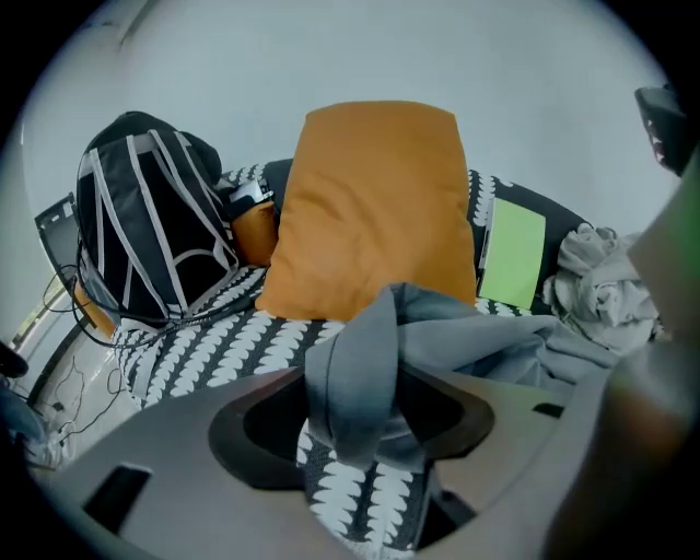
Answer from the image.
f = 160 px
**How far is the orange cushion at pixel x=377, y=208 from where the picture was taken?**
21.5 cm

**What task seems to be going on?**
Picking up or moving a cloth

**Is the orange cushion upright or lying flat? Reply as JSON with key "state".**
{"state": "upright"}

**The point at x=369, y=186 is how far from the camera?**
21.8 cm

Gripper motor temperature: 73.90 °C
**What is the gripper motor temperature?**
73.90 °C

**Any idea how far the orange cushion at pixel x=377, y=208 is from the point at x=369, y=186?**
3.8 cm

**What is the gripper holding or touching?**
A grey cloth

